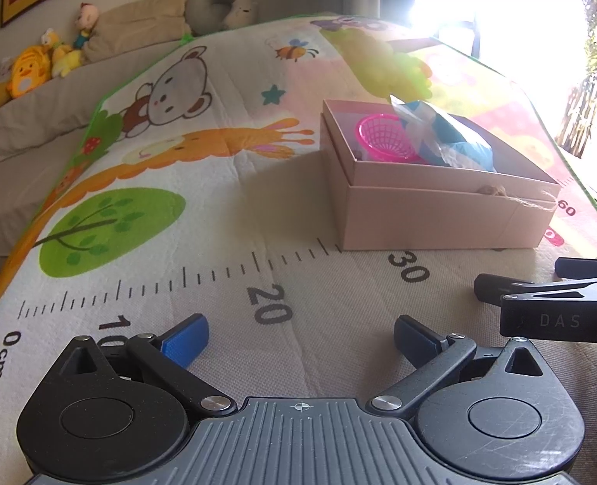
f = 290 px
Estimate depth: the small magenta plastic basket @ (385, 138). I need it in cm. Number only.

27

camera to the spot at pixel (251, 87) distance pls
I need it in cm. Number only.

50

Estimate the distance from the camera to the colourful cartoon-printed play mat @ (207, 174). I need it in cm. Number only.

30

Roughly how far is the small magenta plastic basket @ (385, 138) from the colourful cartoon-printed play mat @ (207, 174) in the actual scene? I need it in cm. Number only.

19

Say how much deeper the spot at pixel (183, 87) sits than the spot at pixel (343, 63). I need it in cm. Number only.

8

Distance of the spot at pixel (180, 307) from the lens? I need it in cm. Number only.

17

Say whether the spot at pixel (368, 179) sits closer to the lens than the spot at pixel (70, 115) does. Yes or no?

Yes.

